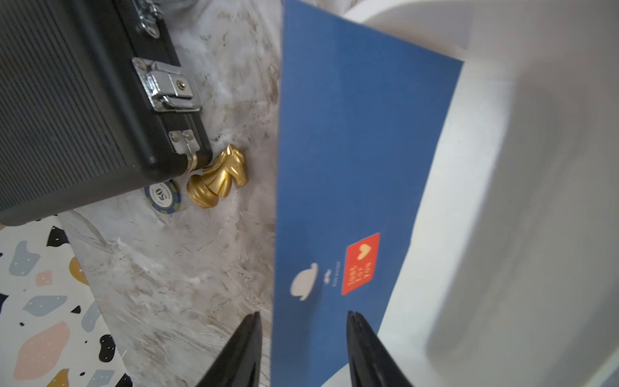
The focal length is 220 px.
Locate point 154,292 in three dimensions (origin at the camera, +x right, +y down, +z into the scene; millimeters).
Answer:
(-193, 109, 278)

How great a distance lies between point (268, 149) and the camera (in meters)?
0.176

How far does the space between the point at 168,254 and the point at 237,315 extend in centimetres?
10.3

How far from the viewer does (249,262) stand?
22.2 centimetres

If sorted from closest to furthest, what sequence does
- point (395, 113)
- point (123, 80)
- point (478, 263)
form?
point (395, 113), point (123, 80), point (478, 263)

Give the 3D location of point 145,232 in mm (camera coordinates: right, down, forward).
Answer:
(-181, 33, 246)

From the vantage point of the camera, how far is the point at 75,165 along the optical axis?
0.144 metres

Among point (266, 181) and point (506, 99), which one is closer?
point (506, 99)

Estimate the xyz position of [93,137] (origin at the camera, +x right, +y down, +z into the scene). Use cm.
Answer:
(-13.0, -3.7, 13.3)

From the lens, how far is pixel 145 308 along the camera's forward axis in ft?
0.972

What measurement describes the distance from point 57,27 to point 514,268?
0.315 m

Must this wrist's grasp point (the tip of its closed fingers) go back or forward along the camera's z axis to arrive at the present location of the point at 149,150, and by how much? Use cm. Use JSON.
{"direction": "forward", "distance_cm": 3.2}

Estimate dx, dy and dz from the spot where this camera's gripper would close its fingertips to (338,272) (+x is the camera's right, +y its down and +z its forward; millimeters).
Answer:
(17, -15, 18)

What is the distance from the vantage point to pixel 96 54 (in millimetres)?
114

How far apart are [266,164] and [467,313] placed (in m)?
0.203

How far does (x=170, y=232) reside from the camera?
0.235 metres

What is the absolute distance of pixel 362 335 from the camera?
0.078 meters

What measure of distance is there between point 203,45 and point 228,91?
0.033 metres

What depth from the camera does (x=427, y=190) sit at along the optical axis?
154mm

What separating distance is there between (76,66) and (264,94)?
0.341ft

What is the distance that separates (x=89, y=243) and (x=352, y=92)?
371 mm

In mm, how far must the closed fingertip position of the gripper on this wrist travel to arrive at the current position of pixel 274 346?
21

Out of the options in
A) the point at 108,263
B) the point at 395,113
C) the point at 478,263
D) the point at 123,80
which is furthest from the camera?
the point at 108,263

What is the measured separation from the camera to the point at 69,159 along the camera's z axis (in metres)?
0.144

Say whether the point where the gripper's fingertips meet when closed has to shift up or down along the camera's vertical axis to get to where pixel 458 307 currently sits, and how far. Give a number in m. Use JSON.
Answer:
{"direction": "down", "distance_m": 0.032}

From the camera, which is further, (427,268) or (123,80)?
(427,268)

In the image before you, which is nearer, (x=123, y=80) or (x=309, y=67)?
(x=309, y=67)
